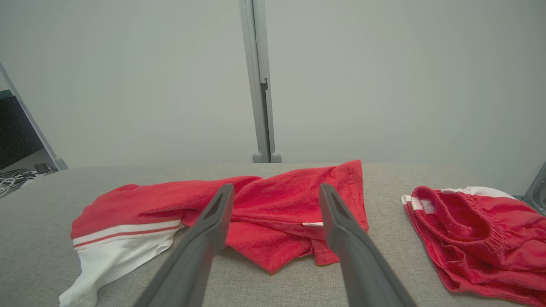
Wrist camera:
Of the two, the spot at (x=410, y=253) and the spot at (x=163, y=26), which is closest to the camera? The spot at (x=410, y=253) is nearer the lens.
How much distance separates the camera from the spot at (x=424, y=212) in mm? That's 278mm.
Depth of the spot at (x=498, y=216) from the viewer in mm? Roughly 232mm.
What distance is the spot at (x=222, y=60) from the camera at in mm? The spot at (x=222, y=60) sits about 675mm away.
